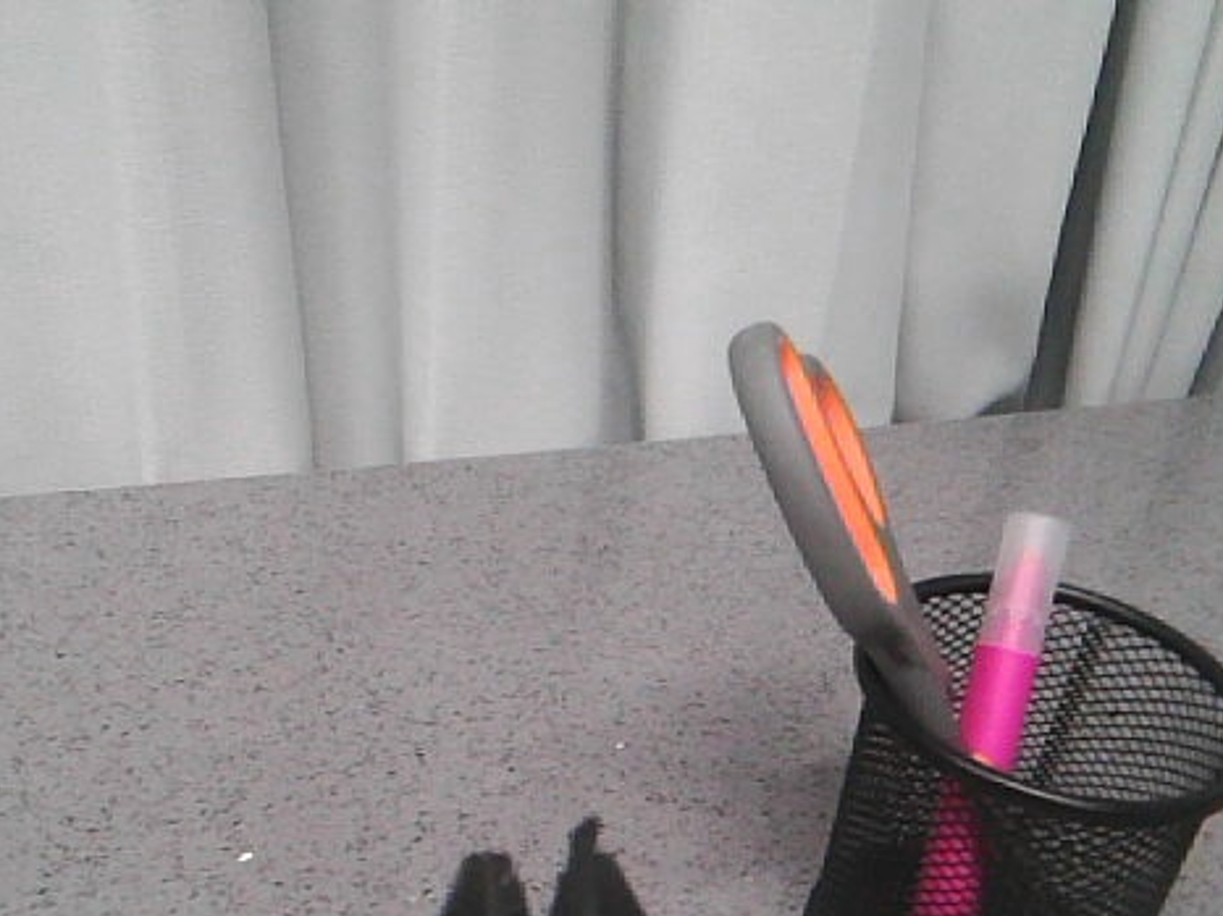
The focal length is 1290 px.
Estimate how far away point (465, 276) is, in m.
0.528
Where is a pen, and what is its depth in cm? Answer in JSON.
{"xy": [1032, 539], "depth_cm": 32.0}
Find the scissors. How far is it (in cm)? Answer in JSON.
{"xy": [799, 421], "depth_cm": 26.9}
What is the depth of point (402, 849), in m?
0.374
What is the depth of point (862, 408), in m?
0.623
